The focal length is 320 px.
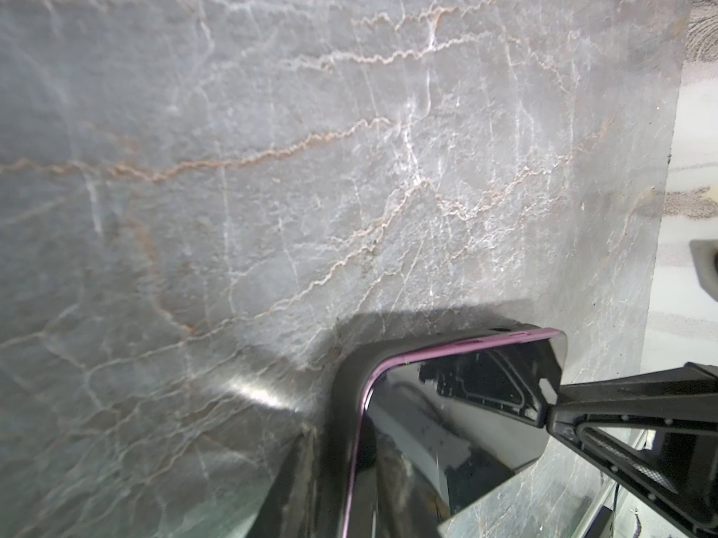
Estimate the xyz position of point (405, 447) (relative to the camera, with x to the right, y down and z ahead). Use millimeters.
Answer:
(15, 56, 108)

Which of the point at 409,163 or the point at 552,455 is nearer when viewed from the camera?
the point at 409,163

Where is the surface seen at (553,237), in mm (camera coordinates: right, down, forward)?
(119, -18, 202)

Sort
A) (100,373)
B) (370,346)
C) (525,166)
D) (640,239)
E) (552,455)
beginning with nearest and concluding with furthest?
(100,373)
(370,346)
(525,166)
(552,455)
(640,239)

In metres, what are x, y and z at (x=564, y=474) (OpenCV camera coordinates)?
(0.175, 0.165, 0.282)

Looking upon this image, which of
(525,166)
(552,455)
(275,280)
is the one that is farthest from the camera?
(552,455)

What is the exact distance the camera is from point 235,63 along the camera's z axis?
7.1cm

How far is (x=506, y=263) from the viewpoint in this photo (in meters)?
0.167

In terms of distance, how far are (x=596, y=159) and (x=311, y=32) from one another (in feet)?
0.771

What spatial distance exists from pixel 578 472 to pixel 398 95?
0.364 meters

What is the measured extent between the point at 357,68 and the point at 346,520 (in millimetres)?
125

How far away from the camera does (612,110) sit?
243mm

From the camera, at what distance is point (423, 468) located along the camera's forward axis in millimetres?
115

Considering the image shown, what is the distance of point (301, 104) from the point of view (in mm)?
83

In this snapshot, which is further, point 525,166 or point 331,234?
point 525,166

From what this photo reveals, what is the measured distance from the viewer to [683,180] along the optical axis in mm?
458

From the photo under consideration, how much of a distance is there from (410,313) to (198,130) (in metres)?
0.090

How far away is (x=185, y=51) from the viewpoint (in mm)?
65

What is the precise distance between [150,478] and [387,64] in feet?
0.407

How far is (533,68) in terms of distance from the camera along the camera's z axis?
16.0cm

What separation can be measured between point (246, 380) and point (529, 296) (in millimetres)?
169

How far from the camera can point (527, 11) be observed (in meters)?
0.150

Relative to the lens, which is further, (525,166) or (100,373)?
(525,166)
